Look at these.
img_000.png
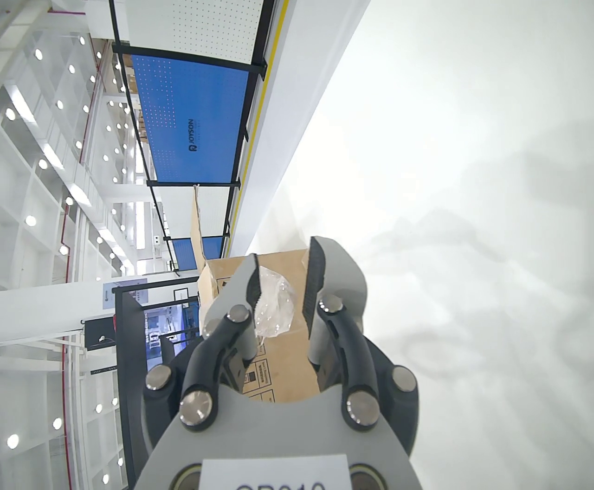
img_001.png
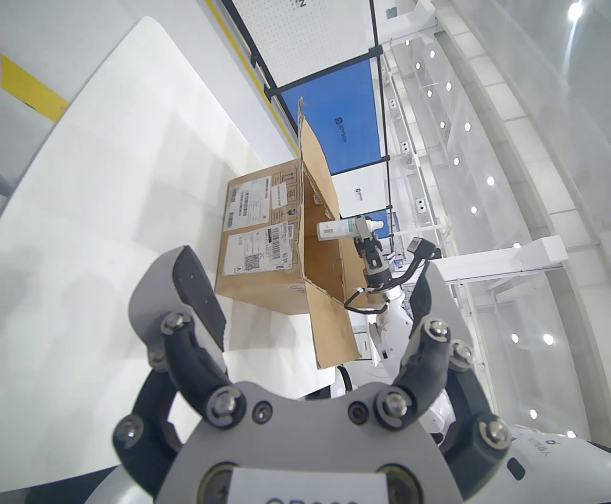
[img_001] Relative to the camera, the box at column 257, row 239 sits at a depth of 0.4 meters.
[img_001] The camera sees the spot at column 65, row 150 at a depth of 0.2 meters.
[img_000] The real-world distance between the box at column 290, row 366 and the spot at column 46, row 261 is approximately 5.7 meters.
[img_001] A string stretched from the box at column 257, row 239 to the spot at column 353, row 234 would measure 0.2 meters.
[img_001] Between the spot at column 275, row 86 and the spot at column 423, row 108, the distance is 6.3 meters.
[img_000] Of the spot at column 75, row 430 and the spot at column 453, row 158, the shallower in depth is the spot at column 453, row 158.
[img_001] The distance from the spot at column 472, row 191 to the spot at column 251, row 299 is 7.3 meters.
